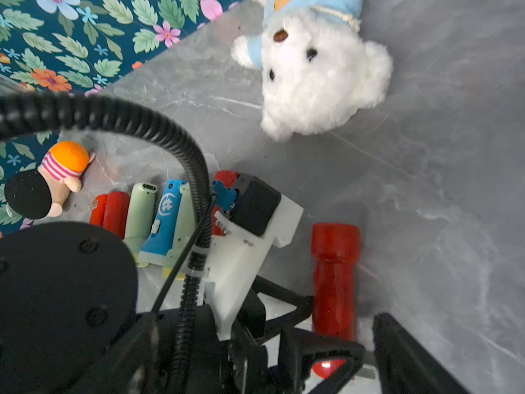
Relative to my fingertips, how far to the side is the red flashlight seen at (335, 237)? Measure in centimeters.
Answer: Something like 6.6 centimeters to the right.
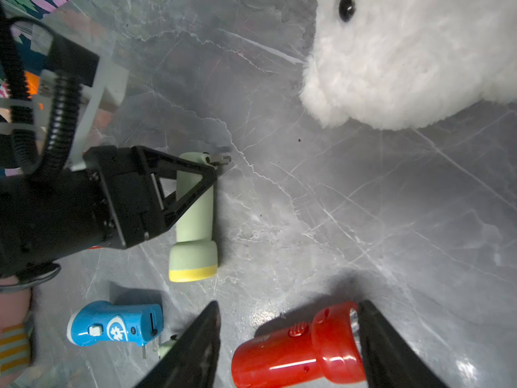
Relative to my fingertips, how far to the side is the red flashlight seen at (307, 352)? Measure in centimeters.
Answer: Something like 1.6 centimeters to the right.
